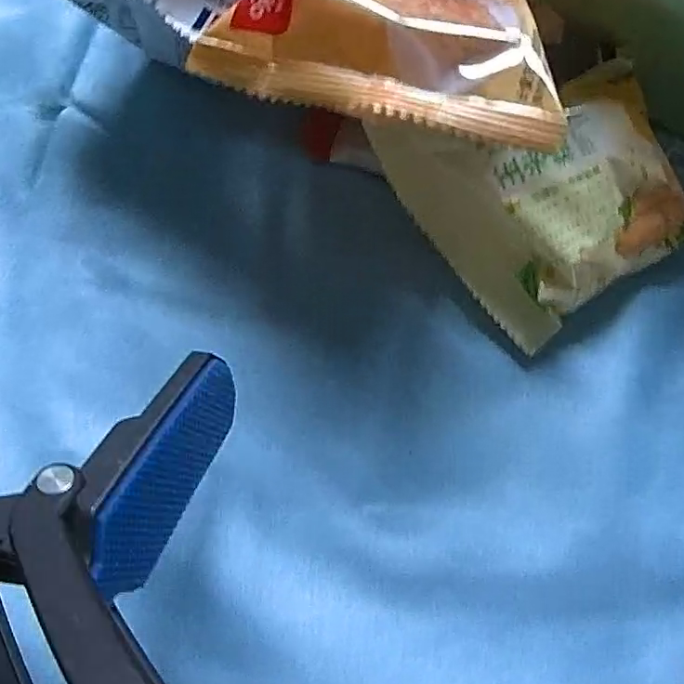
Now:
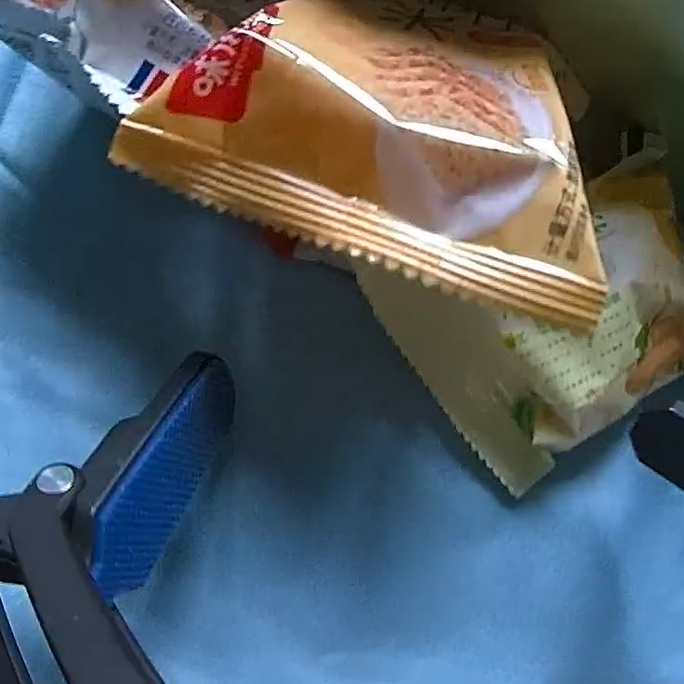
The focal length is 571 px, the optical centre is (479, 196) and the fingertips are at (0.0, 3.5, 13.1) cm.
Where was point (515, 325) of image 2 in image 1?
[512, 192]
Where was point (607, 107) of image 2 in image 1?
[580, 29]
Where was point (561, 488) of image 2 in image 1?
[570, 350]
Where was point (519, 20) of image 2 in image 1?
out of view
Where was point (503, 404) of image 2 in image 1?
[511, 270]
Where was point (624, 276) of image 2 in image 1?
[601, 152]
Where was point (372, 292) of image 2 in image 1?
[396, 181]
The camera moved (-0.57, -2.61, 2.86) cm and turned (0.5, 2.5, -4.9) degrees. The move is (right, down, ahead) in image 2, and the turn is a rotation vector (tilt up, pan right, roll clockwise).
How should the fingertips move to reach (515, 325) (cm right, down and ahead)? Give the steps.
In image 1: (512, 192)
Lens distortion: small
Corrected for the turn = (512, 192) rotated by (-0.5, -2.5, 4.9) degrees = (487, 199)
Disparity in y = 199 - 325 = -126 px
Pixels from centre = 199 - 196 = 3 px
Depth = (focal length · move down - pixels from centre · move ahead) / disparity = (571 · (-2.61) - 3 · 2.86) / (-126) = (-1490.31 - 8.58) / (-126) = -1498.89 / (-126) = 11.9 cm
Right of the camera = (x - centre x) · depth / focal length = (515 - 479) · 11.9 / 571 = 0.8 cm
Down from the camera = (y - centre y) · depth / focal length = (325 - 196) · 11.9 / 571 = 2.7 cm
From the fingertips = (right, down, depth) - fingertips = (0.8, 2.7, 11.9) - (0.0, 3.5, 13.1) = (0.8, -0.8, -1.2) cm
Between the fingers? maybe
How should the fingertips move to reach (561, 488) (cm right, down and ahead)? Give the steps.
In image 1: (570, 350)
Lens distortion: too large to triangulate
Estimated depth ≈ 13.1 cm
Right of the camera ≈ 2.1 cm
Down from the camera ≈ 7.5 cm
From the fingertips = (right, down, depth) - fingertips = (2.1, 7.5, 13.1) - (0.0, 3.5, 13.1) = (2.1, 4.0, 0.0) cm
Between the fingers? no
